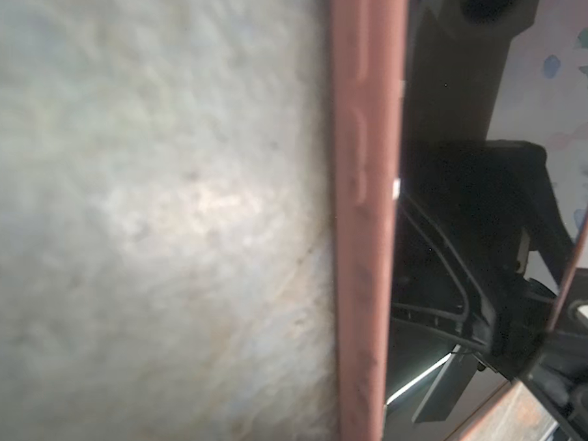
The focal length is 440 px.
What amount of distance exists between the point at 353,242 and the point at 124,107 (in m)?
0.033

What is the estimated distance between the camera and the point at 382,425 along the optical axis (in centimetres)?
8.0

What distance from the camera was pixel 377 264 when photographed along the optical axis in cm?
6.1

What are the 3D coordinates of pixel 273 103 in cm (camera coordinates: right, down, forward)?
(-0.2, -1.2, 5.0)

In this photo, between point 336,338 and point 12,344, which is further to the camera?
point 336,338

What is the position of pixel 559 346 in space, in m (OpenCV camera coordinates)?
(0.064, 0.029, 0.095)

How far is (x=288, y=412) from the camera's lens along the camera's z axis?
74 mm

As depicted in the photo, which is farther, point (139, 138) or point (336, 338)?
point (336, 338)

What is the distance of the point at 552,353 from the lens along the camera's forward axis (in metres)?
0.096

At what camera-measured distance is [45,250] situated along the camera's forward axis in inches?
1.68

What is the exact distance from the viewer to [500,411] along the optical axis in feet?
0.526

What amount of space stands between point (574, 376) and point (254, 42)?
0.341 feet

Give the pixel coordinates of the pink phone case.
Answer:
(361,109)

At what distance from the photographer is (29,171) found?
1.56 inches

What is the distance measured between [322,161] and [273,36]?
0.052 ft

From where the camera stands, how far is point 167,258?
0.163ft
